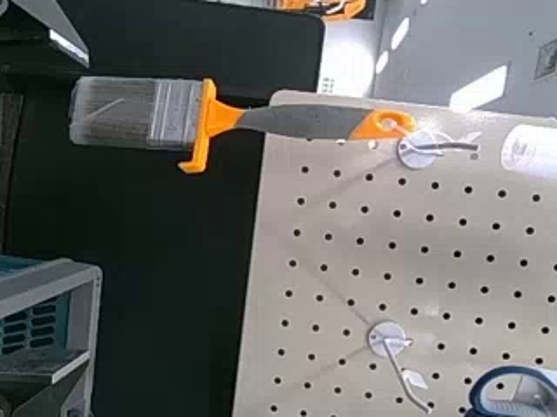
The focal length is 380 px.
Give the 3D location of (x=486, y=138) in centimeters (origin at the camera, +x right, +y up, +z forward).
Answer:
(18.0, 6.1, 32.8)

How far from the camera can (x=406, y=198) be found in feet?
1.107

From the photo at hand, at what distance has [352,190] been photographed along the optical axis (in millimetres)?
341

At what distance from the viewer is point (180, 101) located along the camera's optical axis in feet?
0.840

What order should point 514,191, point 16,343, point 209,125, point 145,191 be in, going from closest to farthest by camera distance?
1. point 209,125
2. point 16,343
3. point 514,191
4. point 145,191

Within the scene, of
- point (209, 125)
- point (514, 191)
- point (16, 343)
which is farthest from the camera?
point (514, 191)

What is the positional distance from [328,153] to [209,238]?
0.465 feet

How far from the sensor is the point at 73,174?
1.243 ft

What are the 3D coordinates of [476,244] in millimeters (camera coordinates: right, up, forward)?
(175, -32, 336)

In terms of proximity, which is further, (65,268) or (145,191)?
(145,191)

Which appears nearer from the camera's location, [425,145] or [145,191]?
[425,145]

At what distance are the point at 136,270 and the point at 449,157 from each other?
0.317m

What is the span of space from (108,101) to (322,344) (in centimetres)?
27.4

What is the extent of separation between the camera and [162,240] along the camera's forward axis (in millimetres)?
376

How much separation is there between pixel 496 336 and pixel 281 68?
325 millimetres

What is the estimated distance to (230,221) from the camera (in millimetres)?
371

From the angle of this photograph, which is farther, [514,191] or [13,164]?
[13,164]

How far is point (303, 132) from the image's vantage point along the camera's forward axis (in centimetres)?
25.0

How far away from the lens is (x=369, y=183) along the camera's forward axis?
1.112ft

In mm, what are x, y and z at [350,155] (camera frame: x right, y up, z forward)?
(64, 47, 339)

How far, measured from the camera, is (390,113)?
248 mm

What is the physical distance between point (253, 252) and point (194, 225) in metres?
0.068

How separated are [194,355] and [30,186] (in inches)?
9.51
